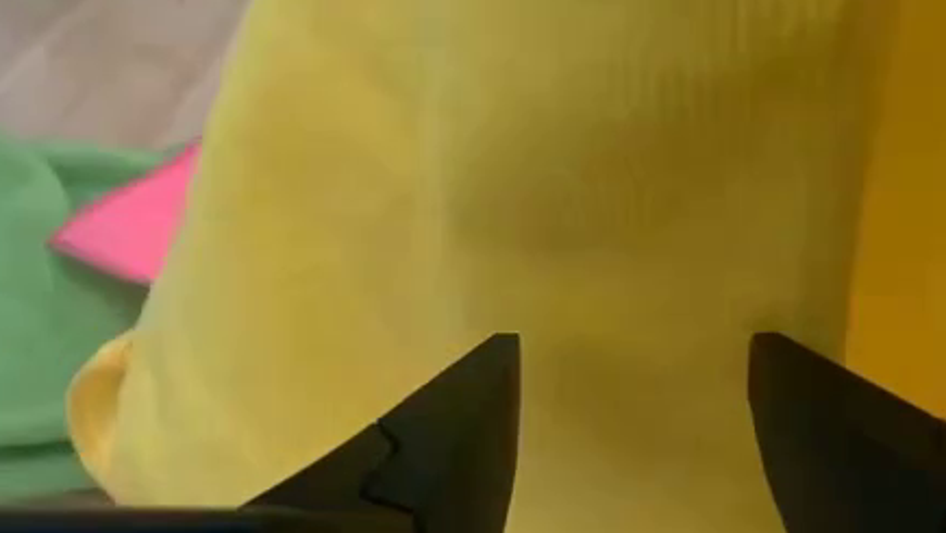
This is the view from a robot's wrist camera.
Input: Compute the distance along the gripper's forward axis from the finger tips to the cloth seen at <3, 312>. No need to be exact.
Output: 6 in
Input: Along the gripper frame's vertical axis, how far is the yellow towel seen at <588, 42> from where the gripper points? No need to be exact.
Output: Up 2 in
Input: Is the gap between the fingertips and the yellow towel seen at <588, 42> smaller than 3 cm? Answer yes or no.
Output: No
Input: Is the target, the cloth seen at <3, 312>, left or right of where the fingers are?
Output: Left
